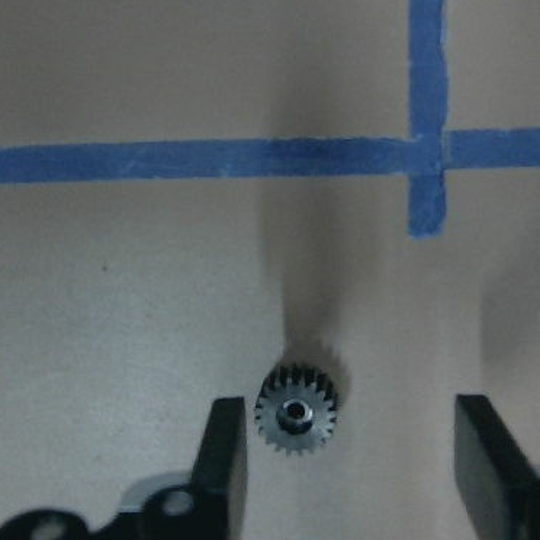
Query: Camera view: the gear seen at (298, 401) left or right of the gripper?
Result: left
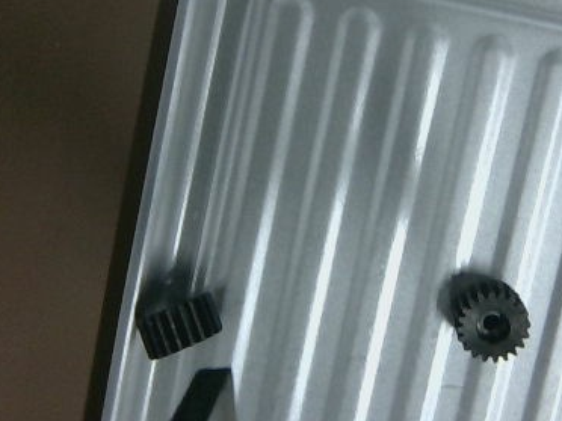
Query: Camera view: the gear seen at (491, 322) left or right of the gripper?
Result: right
